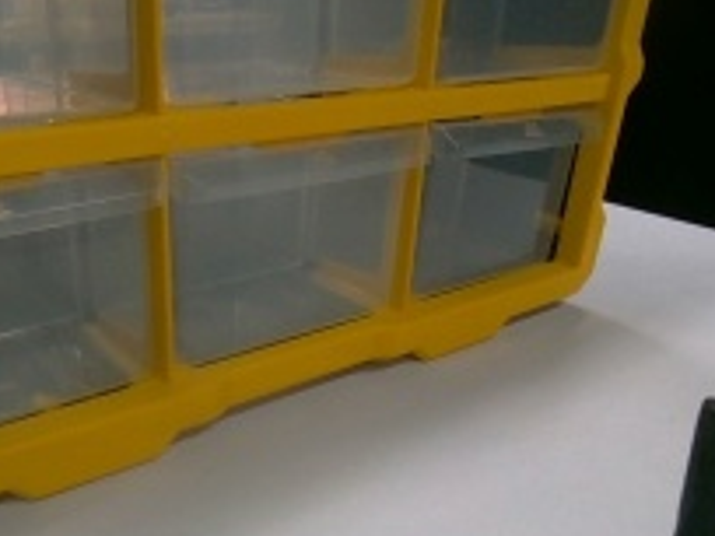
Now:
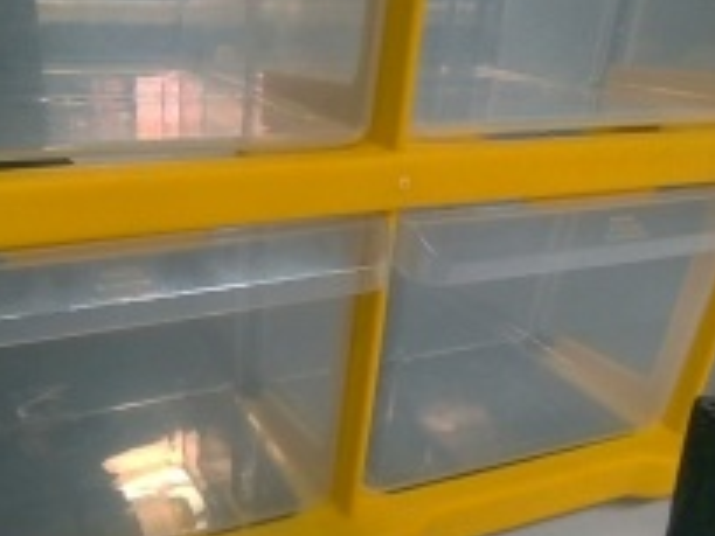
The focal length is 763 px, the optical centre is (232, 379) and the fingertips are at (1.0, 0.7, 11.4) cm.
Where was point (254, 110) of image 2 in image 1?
[63, 97]
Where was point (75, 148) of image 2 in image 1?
out of view
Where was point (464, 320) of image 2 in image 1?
[250, 256]
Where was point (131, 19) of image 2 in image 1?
out of view
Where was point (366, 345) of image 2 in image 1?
[159, 250]
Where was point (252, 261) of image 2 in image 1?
[71, 193]
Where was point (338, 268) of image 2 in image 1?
[130, 193]
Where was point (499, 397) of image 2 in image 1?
[273, 299]
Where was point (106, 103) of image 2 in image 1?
out of view
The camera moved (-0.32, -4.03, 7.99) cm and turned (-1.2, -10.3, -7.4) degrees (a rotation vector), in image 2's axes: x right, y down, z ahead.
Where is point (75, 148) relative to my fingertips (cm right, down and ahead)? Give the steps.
Match in image 1: out of view, so can't triangulate
Depth ≈ 13.8 cm
Right of the camera = (x − centre x) × depth ÷ focal length = (75 − 232) × 13.8 ÷ 763 = -2.8 cm
Down from the camera = (y − centre y) × depth ÷ focal length = (148 − 379) × 13.8 ÷ 763 = -4.2 cm
Offset = (right, down, depth) − fingertips = (-2.8, -4.2, 13.8) − (1.0, 0.7, 11.4) = (-3.8, -4.9, 2.4) cm
Would closing now pinch that exact spot? no
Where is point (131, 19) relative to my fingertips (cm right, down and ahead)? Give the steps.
Match in image 1: out of view, so can't triangulate
Depth ≈ 13.3 cm
Right of the camera = (x − centre x) × depth ÷ focal length = (131 − 232) × 13.3 ÷ 763 = -1.8 cm
Down from the camera = (y − centre y) × depth ÷ focal length = (19 − 379) × 13.3 ÷ 763 = -6.3 cm
Offset = (right, down, depth) − fingertips = (-1.8, -6.3, 13.3) − (1.0, 0.7, 11.4) = (-2.8, -7.0, 1.9) cm
Would closing now pinch that exact spot? no
